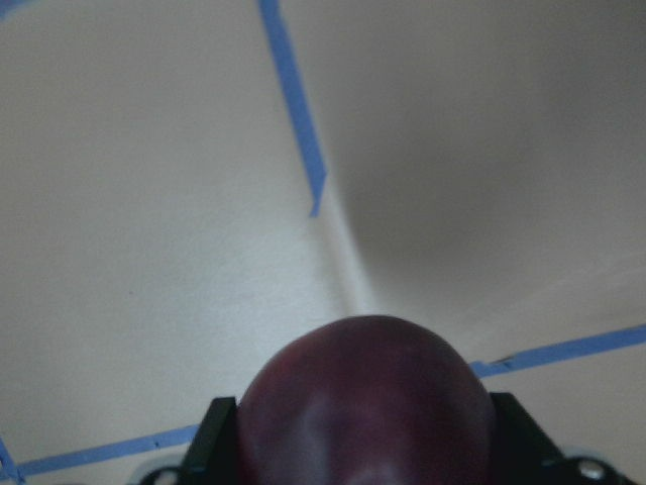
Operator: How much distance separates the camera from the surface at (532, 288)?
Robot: Its depth is about 21.8 cm.
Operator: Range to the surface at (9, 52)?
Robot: Looks like 21.6 cm.
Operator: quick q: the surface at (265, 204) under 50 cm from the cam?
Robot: yep
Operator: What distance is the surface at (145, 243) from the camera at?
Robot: Depth: 23.4 cm.
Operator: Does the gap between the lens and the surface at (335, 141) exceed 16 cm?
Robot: yep
